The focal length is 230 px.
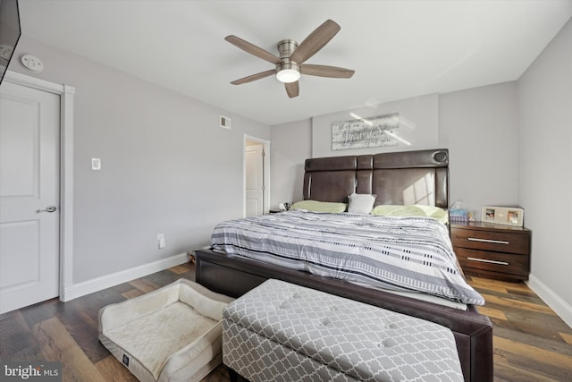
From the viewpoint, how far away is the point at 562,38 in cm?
196

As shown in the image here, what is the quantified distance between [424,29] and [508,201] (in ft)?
8.25

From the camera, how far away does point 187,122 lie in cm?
335

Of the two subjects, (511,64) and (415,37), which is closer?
(415,37)

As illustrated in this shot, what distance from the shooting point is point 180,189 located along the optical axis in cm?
329

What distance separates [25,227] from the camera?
6.91ft

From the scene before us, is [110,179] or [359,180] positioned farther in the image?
[359,180]

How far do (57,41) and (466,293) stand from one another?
372 cm

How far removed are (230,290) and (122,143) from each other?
2.13 m

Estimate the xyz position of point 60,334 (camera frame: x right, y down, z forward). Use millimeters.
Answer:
(-1712, 1085, 1716)

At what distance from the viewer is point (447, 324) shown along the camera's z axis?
1.10 meters

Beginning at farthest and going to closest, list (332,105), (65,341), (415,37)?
(332,105) > (415,37) > (65,341)

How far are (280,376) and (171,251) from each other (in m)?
2.65

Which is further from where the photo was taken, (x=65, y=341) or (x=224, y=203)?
(x=224, y=203)

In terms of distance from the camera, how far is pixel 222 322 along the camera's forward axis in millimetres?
1263

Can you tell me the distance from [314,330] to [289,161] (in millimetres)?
3927

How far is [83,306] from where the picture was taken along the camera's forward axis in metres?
2.13

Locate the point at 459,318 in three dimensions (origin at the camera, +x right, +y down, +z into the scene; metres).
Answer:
(0.83, 0.61, 1.08)

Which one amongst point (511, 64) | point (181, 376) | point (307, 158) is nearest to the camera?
point (181, 376)

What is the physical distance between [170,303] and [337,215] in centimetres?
206

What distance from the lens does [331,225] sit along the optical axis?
2178 mm

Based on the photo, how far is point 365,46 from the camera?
2203mm

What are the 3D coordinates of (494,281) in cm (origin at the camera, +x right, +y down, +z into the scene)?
(244, 105, 264)
